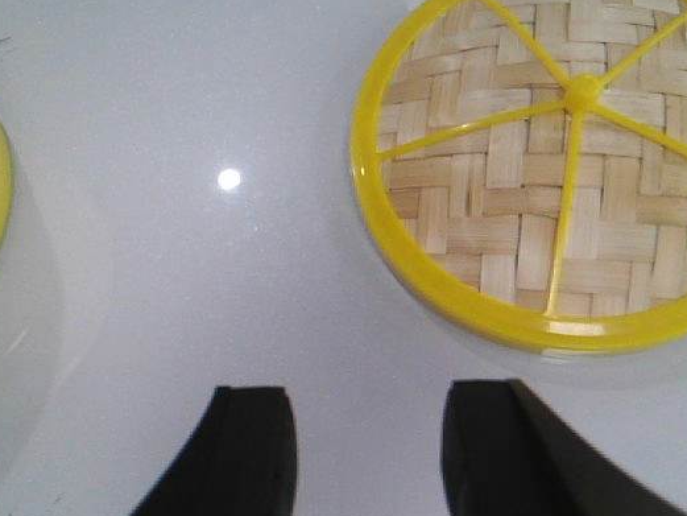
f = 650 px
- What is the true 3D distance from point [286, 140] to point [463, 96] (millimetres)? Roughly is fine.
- 101 millimeters.
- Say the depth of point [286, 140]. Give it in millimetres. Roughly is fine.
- 363 millimeters.
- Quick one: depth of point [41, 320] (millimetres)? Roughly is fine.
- 343 millimeters.
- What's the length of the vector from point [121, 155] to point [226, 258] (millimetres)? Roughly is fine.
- 92 millimeters.
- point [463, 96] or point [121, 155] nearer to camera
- Point [463, 96].
